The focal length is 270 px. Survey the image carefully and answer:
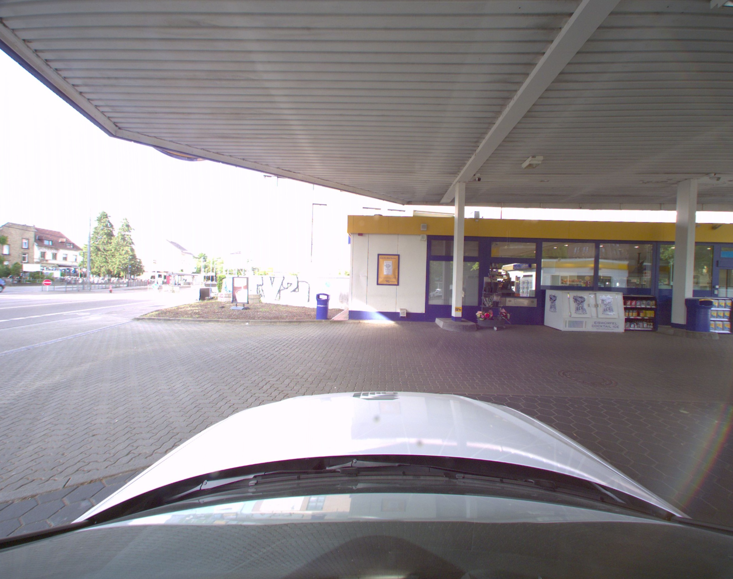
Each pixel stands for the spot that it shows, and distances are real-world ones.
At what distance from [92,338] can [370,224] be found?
8.75 meters

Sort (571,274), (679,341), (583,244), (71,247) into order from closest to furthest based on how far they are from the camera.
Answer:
(679,341)
(583,244)
(571,274)
(71,247)

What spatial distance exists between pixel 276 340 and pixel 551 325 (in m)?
8.37

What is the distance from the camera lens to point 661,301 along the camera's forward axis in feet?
29.9

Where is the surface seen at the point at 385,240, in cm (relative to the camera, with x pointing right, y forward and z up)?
(46, 935, 160)

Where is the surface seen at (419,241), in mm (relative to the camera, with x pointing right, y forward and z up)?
(1621, 9338, 1568)

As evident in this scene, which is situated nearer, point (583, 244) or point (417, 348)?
point (417, 348)

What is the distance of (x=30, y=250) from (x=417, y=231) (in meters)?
93.4

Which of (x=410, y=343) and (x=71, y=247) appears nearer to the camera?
(x=410, y=343)

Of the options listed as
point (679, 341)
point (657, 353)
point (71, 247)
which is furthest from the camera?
point (71, 247)

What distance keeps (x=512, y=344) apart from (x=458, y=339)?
1243mm

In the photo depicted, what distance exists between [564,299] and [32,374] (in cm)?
1238

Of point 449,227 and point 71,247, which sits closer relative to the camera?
point 449,227

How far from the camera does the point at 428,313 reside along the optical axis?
30.6 feet

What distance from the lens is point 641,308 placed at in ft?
29.7

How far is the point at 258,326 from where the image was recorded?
9021 mm

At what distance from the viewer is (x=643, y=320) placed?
866 cm

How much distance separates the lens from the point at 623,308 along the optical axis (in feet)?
27.0

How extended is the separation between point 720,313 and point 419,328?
372 inches

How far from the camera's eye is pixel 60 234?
71.0m

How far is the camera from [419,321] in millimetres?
9226

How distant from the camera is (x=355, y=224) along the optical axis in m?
9.29

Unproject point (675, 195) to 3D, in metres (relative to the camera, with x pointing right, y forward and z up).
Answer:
(9.31, 8.40, 2.79)
